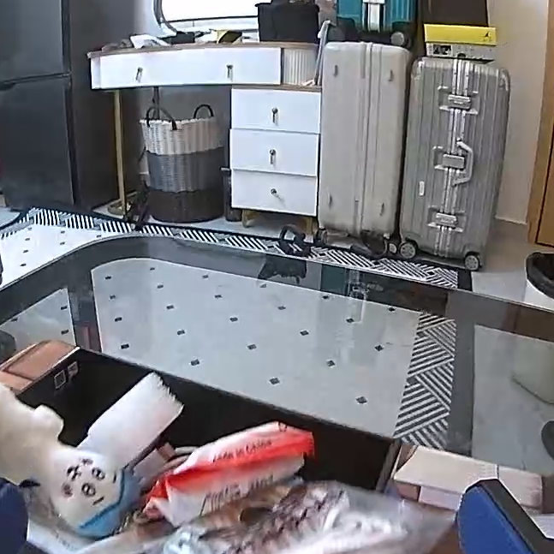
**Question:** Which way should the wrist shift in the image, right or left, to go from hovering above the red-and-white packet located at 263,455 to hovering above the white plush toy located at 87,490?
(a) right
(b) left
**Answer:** b

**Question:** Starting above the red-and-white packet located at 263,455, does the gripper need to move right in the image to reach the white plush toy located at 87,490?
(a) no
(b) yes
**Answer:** a

